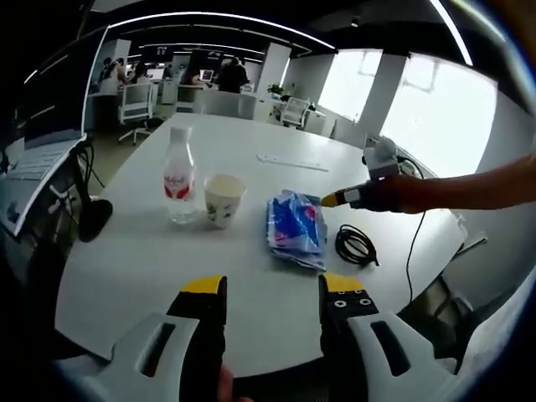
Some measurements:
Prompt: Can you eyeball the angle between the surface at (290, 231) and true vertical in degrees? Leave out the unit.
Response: 54

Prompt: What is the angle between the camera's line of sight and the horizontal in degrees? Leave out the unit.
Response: 36

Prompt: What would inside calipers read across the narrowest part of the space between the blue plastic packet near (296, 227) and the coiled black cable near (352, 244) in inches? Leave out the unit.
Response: 0.9

